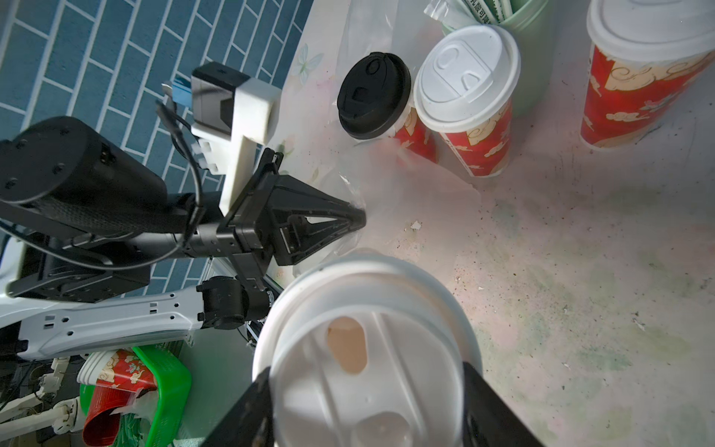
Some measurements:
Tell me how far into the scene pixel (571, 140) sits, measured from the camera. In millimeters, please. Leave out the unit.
315
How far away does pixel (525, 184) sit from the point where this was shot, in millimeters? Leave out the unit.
334
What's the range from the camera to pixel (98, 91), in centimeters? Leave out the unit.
47
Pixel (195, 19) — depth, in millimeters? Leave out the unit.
548
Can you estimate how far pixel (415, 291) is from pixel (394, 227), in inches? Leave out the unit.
13
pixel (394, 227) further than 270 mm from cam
Yes.
